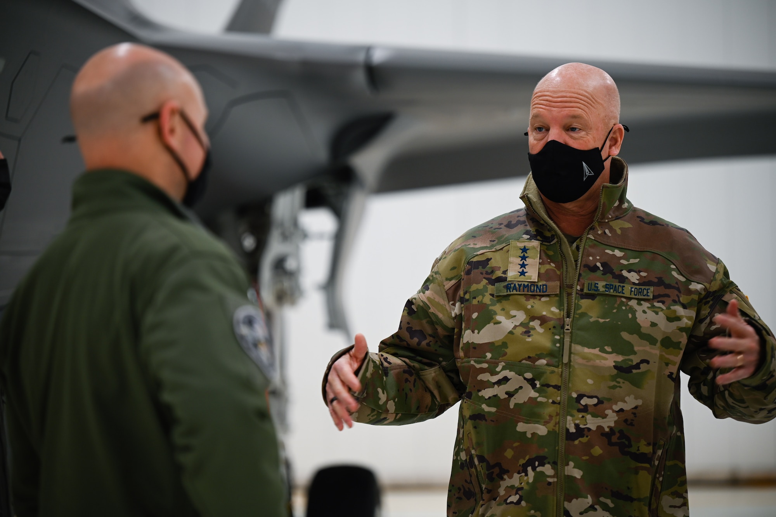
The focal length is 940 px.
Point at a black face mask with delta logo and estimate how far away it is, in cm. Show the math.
Location: (566, 169)
Endpoints: (533, 179), (628, 129)
Size in the image = sqrt((628 - 533)**2 + (179 - 129)**2) = 107 px
True size ~ 17.4 cm
Distance = focal length * true size / size in the image = 940 * 17.4 / 107 = 152.9 cm
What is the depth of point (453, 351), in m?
1.611
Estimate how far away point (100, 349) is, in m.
1.221
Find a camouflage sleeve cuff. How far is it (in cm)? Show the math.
Location: (329, 369)
Endpoints: (323, 403), (350, 344)
Size in the image = sqrt((350 - 323)**2 + (403 - 344)**2) = 65 px
True size ~ 10.6 cm
Distance = focal length * true size / size in the image = 940 * 10.6 / 65 = 153.3 cm
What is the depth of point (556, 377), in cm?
150.2
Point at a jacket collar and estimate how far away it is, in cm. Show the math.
Location: (121, 195)
Endpoints: (73, 188), (195, 217)
Size in the image = sqrt((195 - 73)**2 + (217 - 188)**2) = 125 px
True size ~ 17.3 cm
Distance = focal length * true size / size in the image = 940 * 17.3 / 125 = 130.1 cm
